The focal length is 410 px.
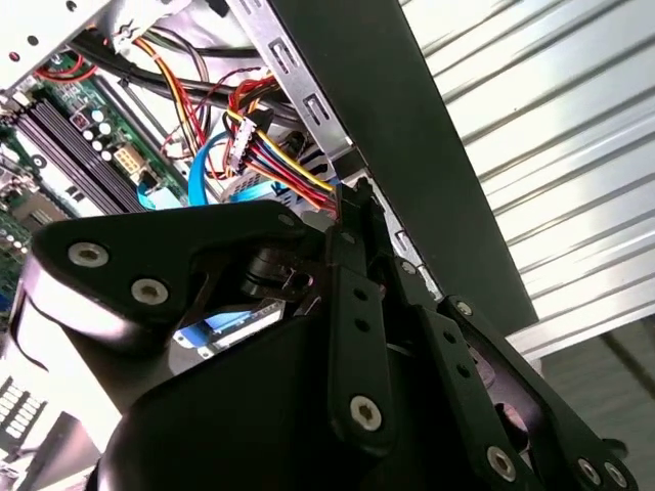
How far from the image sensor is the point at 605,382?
1.506 metres

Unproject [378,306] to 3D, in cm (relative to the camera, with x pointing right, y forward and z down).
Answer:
(1.2, 9.4, 1.4)

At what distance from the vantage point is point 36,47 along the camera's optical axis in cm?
14.2

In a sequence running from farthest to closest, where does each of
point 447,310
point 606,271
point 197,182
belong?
point 606,271, point 197,182, point 447,310

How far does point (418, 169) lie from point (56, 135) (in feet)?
0.907

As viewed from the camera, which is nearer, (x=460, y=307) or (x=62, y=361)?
(x=62, y=361)

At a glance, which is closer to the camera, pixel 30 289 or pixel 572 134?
pixel 30 289

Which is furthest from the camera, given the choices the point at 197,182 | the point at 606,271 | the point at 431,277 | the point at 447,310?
the point at 606,271

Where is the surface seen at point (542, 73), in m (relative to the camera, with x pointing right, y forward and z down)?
(0.166, 0.307, -0.131)

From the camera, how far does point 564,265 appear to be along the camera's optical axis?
404 mm

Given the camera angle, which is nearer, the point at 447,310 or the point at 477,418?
the point at 477,418

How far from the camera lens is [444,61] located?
0.301 meters

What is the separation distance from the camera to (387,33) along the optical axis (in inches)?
5.31

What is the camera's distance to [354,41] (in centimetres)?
13.6

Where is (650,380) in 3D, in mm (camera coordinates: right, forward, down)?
(953, 1177, 401)

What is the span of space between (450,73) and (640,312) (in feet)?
1.141

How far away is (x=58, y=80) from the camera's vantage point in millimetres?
262

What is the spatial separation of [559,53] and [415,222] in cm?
22.8

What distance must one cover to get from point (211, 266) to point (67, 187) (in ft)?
0.982

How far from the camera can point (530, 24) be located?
28.9 centimetres

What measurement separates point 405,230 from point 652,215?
33.8 cm

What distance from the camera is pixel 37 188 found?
1.060 ft

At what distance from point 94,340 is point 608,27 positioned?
374 mm
